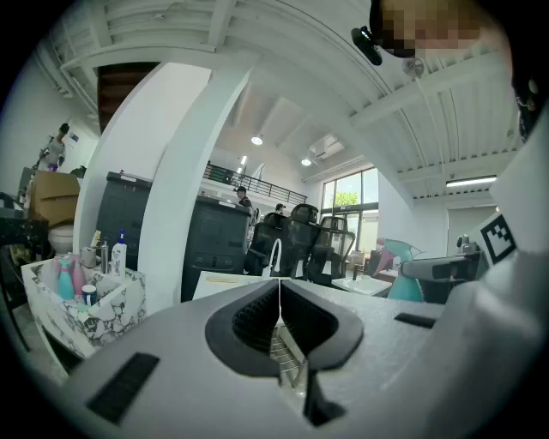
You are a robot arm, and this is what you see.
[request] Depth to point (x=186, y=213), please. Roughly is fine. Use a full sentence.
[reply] The range from the camera to point (x=186, y=213) is 2 ft.
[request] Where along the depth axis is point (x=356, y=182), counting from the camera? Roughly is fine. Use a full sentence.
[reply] The distance from the camera to point (x=356, y=182) is 17 ft.
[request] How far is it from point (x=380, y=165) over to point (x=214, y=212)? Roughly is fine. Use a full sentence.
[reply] From point (x=380, y=165) to point (x=214, y=212) it is 9 ft.
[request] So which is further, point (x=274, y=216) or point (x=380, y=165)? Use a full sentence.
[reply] Comparing point (x=380, y=165) and point (x=274, y=216), the more distant object is point (x=380, y=165).
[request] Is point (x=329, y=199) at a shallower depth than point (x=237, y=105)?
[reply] nope
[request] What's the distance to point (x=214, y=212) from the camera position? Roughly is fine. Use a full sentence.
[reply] In camera coordinates, point (x=214, y=212) has a depth of 3 ft.
